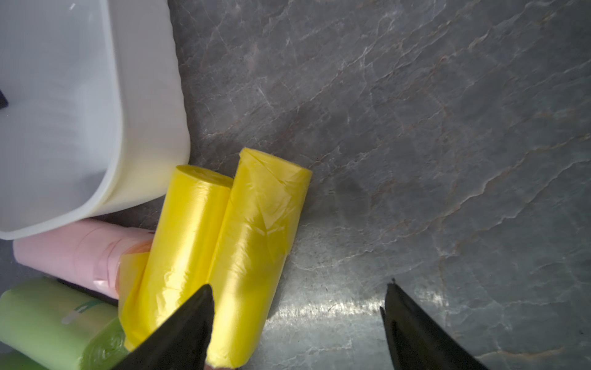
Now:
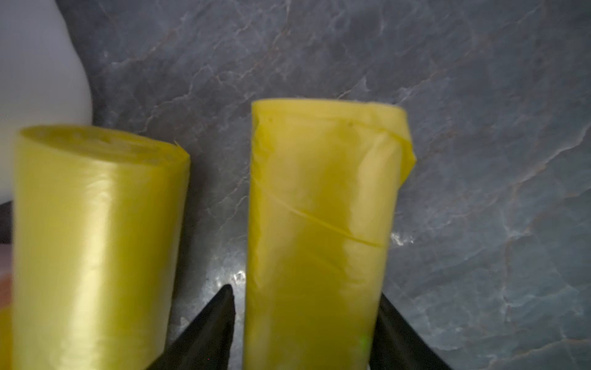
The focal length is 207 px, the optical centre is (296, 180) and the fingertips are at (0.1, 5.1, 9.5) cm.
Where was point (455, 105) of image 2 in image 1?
[393, 164]
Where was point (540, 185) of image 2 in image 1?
[458, 219]
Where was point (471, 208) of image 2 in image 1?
[410, 231]
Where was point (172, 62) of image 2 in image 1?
[237, 135]
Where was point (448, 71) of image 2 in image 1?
[388, 144]
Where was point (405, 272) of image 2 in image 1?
[366, 274]
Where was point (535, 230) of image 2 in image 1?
[460, 252]
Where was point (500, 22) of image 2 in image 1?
[418, 118]
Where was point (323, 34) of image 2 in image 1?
[316, 123]
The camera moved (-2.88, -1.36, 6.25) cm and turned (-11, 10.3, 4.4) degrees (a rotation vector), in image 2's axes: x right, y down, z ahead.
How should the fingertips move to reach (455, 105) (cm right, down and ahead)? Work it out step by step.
In image 1: (393, 164)
Lens distortion: small
Corrected for the turn = (393, 164) rotated by (11, -10.3, -4.4) degrees = (350, 119)
Disparity in x = 350 − 455 = -105 px
Pixels from centre = 350 − 296 = 54 px
Depth = (focal length × move right − pixels from centre × move ahead) / disparity = (207 × (-2.88) − 54 × 6.25) / (-105) = (-596.16 − 337.5) / (-105) = -933.66 / (-105) = 8.9 cm
Right of the camera ≈ 6.8 cm
Down from the camera ≈ -3.0 cm
Offset = (right, down, depth) − fingertips = (6.8, -3.0, 8.9) − (0.1, 5.1, 9.5) = (6.7, -8.1, -0.6) cm
Would closing now pinch that exact spot? no
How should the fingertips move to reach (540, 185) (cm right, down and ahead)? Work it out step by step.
In image 1: (458, 219)
Lens distortion: small
Corrected for the turn = (458, 219) rotated by (11, -10.3, -4.4) degrees = (404, 167)
Disparity in x = 404 − 540 = -136 px
Pixels from centre = 404 − 296 = 108 px
Depth = (focal length × move right − pixels from centre × move ahead) / disparity = (207 × (-2.88) − 108 × 6.25) / (-136) = (-596.16 − 675) / (-136) = -1271.16 / (-136) = 9.3 cm
Right of the camera = (x − centre x) × depth / focal length = (540 − 296) × 9.3 / 207 = 11.0 cm
Down from the camera = (y − centre y) × depth / focal length = (185 − 180) × 9.3 / 207 = 0.2 cm
Offset = (right, down, depth) − fingertips = (11.0, 0.2, 9.3) − (0.1, 5.1, 9.5) = (10.9, -4.9, -0.2) cm
Would closing now pinch that exact spot? no
